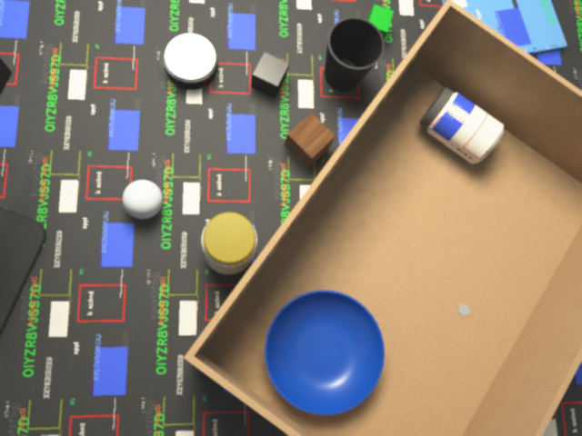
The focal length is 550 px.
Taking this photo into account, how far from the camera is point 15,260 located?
778mm

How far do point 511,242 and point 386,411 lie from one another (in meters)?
0.34

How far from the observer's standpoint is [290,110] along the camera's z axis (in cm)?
88.8

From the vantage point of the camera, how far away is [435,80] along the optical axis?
3.042ft

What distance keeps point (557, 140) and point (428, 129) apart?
0.669ft

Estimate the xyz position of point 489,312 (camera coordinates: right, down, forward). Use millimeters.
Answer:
(309, 146, 851)

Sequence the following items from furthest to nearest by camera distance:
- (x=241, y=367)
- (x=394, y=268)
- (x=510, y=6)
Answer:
(x=510, y=6)
(x=394, y=268)
(x=241, y=367)

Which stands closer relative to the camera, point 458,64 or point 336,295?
point 336,295

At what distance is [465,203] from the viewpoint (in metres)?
0.89

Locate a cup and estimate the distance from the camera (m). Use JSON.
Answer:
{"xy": [353, 51], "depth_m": 0.891}

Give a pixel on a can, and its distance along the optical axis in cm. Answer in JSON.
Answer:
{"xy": [190, 61], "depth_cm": 84.8}

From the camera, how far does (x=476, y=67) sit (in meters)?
0.84

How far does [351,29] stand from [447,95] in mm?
181

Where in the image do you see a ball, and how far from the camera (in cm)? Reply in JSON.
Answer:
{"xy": [142, 199], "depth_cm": 77.2}

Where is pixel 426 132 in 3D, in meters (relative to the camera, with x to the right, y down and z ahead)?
(0.225, -0.142, 0.905)

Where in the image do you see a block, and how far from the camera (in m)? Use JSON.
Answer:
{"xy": [269, 74], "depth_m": 0.849}

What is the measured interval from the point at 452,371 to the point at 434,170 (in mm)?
316

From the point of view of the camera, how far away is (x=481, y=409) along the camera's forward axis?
80.4cm

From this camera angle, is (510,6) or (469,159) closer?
(469,159)

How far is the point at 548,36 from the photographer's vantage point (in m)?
0.96

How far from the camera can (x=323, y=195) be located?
86.0 cm
